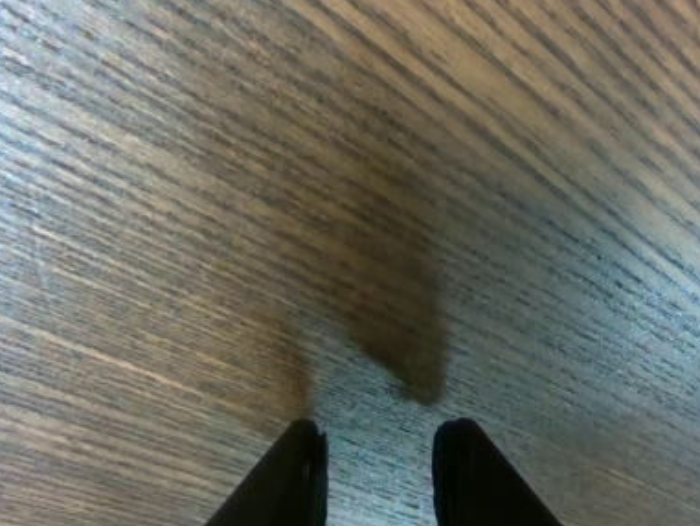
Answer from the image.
Q: Between point (564,19) and point (101,223), what's the distance?
a: 48 mm b: 33 mm c: 100 mm d: 69 mm
A: d
Q: Between point (204,267) and point (585,230), what's the distance?
a: 626 mm b: 130 mm c: 59 mm d: 285 mm
A: c
Q: Between point (447,445) and point (252,166), what's the distance?
a: 53 mm b: 29 mm
A: a
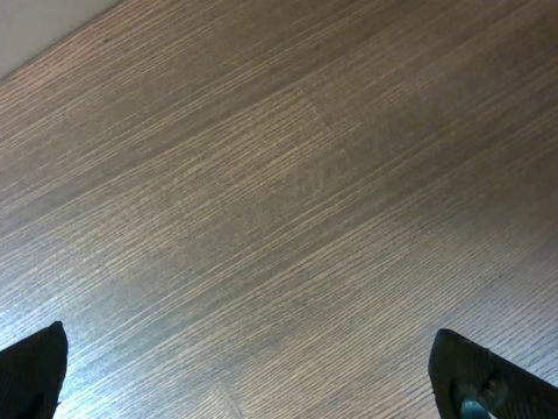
Q: Between point (464,165) and point (321,300), what's the distance?
a: 84 mm b: 147 mm
A: b
Q: Between point (446,314) and point (448,34), what's the distance?
a: 331 mm b: 139 mm c: 215 mm
A: c
Q: Between point (279,106) and point (399,231), what's the distance?
a: 40 mm b: 72 mm c: 130 mm
A: c
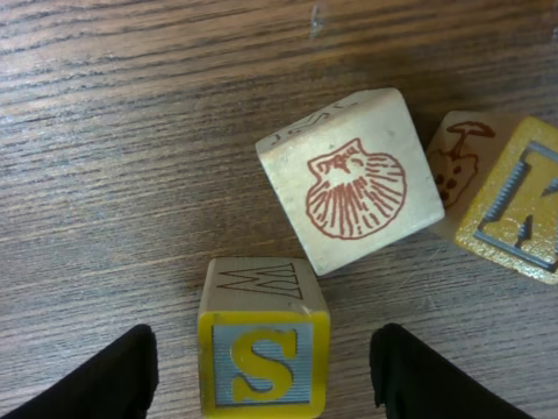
Q: Between point (223,97) and point (129,92), what's the distance?
a: 111 mm b: 52 mm c: 24 mm d: 11 mm
A: c
Q: Between point (422,192) and point (512,198), what's the distance?
a: 41 mm b: 19 mm
A: b
Q: Between point (472,33) and point (287,101), what's the distance?
a: 51 mm b: 33 mm c: 21 mm
A: a
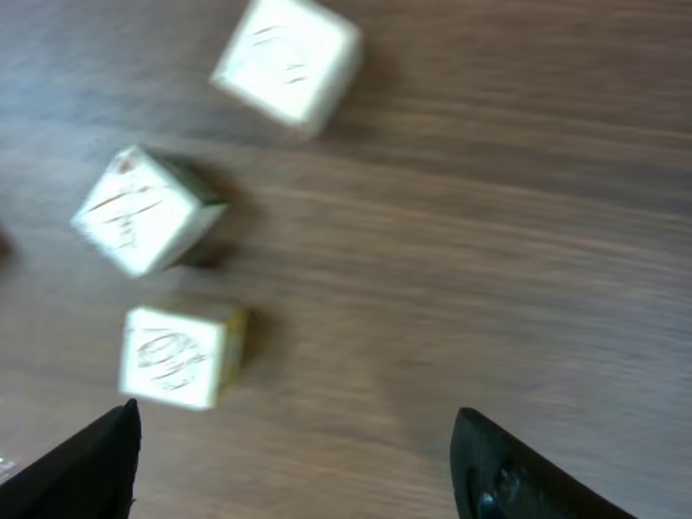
Q: Between point (646,353) and point (48,108), what's the distance?
a: 232 mm b: 144 mm c: 89 mm d: 55 mm
A: a
Q: Between point (661,312) and point (229,75), what's the distance?
a: 223 mm b: 312 mm c: 159 mm
A: c
Q: Between point (333,247) and point (286,477), what's the distance?
a: 184 mm b: 371 mm c: 91 mm
A: c
